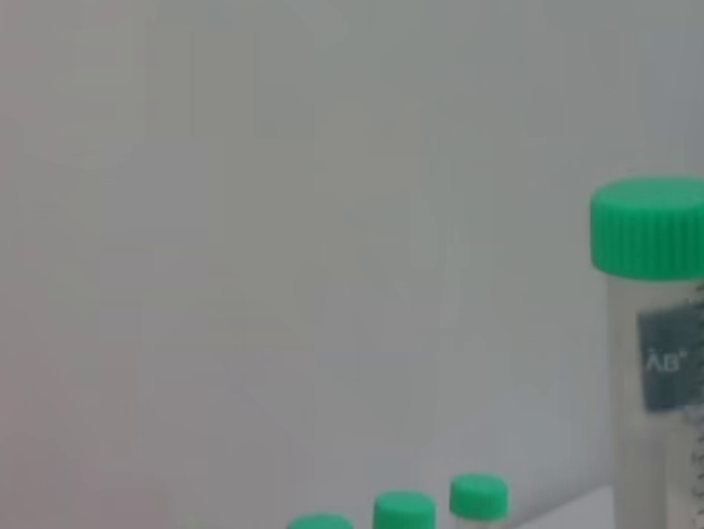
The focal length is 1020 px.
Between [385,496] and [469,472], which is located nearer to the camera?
[385,496]

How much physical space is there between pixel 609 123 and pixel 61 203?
1.553ft

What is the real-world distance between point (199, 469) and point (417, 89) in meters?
0.250

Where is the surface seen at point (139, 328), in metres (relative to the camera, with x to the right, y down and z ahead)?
(-0.095, 0.029, 0.467)

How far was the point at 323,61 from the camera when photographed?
1.767 ft

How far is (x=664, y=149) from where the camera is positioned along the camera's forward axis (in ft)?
2.755

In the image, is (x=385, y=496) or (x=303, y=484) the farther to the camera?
(x=303, y=484)

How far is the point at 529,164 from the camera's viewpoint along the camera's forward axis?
0.697 m

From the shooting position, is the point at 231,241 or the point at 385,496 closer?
the point at 385,496

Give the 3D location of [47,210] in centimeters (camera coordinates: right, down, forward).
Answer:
(-12.4, -2.3, 42.7)

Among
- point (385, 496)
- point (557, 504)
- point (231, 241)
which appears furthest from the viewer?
point (557, 504)

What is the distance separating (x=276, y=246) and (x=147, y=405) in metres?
0.104

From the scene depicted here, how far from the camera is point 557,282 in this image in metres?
0.741

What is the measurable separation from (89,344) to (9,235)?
0.200 feet

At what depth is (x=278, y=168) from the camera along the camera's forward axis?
52.1 centimetres

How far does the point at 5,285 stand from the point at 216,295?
4.30 inches

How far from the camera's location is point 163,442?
0.484m

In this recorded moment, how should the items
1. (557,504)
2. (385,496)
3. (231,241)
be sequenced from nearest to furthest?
(385,496)
(231,241)
(557,504)

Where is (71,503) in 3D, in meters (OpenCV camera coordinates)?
(-0.119, 0.101, 0.450)

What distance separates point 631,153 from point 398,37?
0.296 meters

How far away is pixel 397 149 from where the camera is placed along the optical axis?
59.1 centimetres

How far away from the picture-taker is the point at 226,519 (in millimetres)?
520

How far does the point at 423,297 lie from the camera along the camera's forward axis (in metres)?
0.624
